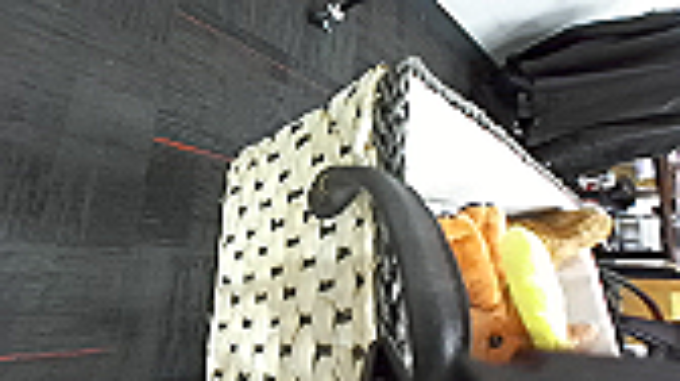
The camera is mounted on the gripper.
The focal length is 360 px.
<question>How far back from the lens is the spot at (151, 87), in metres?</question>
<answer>The spot at (151, 87) lies at roughly 0.813 m from the camera.</answer>
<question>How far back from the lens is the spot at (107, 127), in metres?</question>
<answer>The spot at (107, 127) lies at roughly 0.739 m from the camera.</answer>
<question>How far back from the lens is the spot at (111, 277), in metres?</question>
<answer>The spot at (111, 277) lies at roughly 0.719 m from the camera.</answer>
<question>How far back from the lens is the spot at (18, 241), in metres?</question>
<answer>The spot at (18, 241) lies at roughly 0.624 m from the camera.</answer>
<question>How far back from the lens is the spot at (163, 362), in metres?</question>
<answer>The spot at (163, 362) lies at roughly 0.774 m from the camera.</answer>
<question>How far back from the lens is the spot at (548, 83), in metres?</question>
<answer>The spot at (548, 83) lies at roughly 1.442 m from the camera.</answer>
